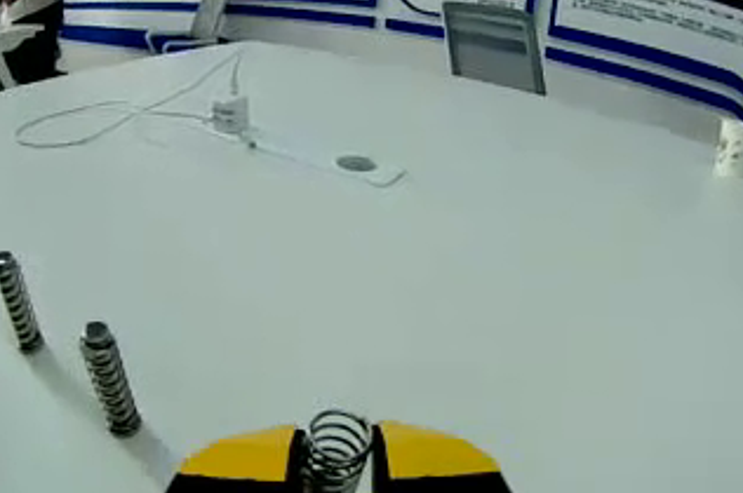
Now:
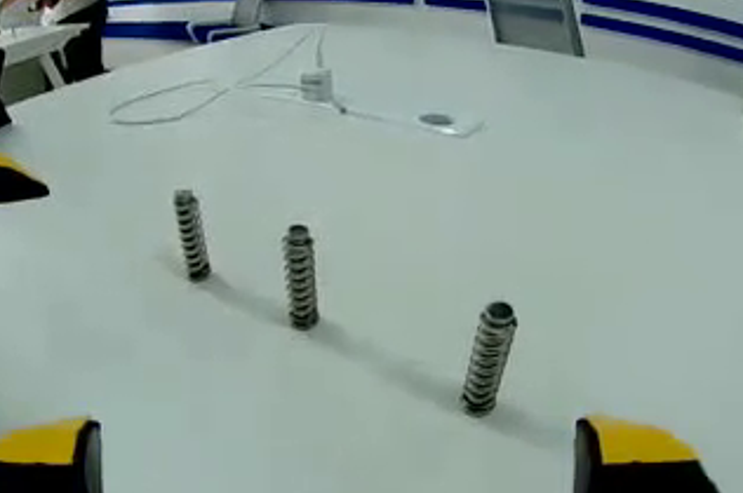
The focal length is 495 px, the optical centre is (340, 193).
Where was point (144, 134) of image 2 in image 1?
[39, 160]
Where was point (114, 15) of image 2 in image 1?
[73, 18]
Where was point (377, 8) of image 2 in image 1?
[336, 29]
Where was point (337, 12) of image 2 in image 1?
[296, 32]
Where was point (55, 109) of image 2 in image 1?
out of view
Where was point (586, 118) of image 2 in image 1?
[530, 168]
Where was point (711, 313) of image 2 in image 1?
[647, 440]
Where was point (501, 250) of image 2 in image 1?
[388, 344]
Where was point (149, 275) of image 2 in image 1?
out of view
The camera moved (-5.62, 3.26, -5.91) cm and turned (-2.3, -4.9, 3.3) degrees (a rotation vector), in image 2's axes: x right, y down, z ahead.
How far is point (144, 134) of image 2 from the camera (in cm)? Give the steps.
In image 1: (39, 160)
Lens distortion: too large to triangulate
Estimated depth: about 54.7 cm
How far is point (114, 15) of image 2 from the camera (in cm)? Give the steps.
In image 1: (73, 18)
Lens distortion: too large to triangulate
Estimated depth: about 400.8 cm
